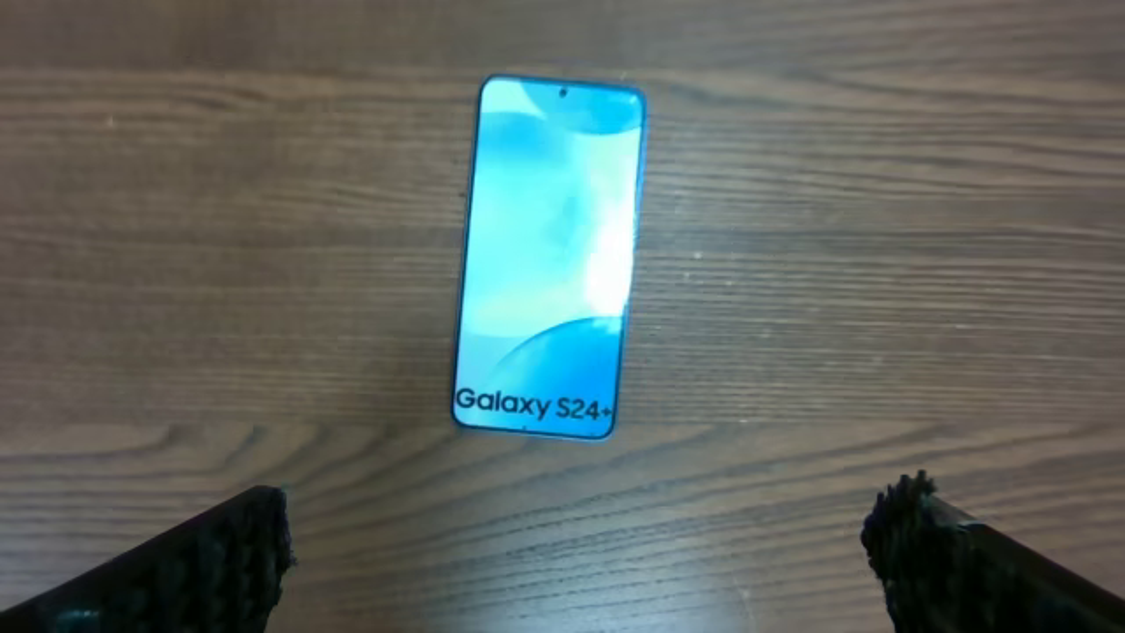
Side to side, the width of the phone is about 7.5cm.
In real life, the phone is about 15.7cm long.
Relative to the camera, the phone sits at a depth of 25.2cm.
